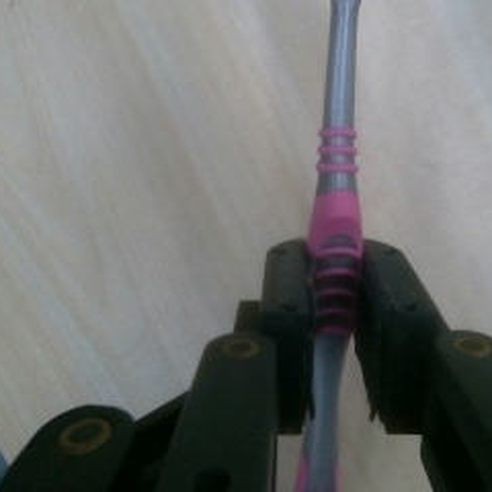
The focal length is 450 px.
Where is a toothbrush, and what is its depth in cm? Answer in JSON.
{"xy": [335, 240], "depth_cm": 9.6}
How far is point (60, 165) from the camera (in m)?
0.14
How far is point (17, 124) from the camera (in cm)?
13.8
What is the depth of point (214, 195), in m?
0.14
